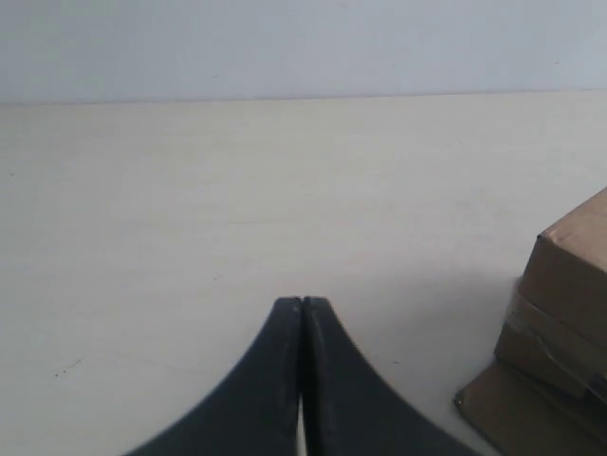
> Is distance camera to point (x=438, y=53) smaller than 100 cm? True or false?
true
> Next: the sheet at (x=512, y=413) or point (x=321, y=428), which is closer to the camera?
point (x=321, y=428)
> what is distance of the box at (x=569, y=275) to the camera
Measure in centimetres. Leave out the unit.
25.1
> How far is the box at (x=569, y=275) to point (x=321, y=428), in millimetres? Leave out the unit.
232
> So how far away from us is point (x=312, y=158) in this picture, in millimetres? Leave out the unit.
542
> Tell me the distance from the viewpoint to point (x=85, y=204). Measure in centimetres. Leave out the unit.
45.9
